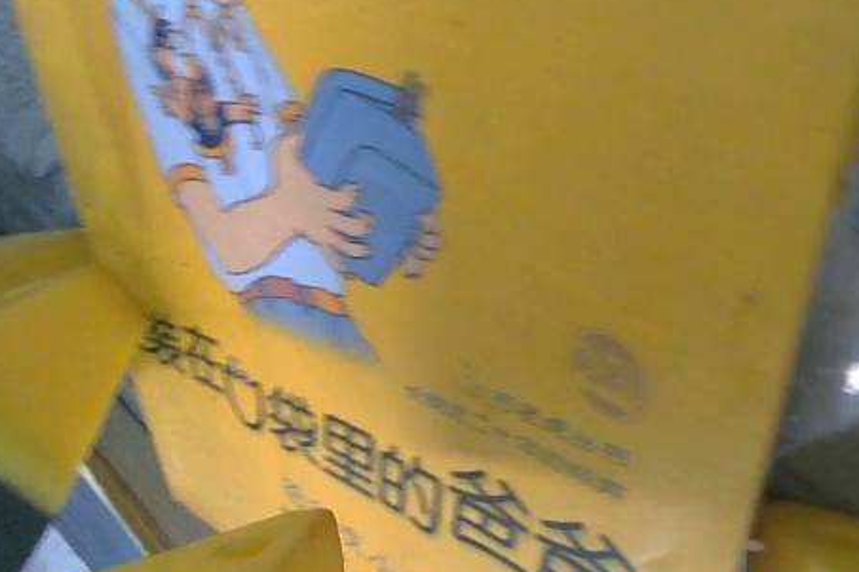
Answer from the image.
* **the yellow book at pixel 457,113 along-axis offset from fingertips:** 0.5 inches
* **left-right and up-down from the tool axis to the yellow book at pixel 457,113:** 0.4 inches to the left and 2.0 inches up
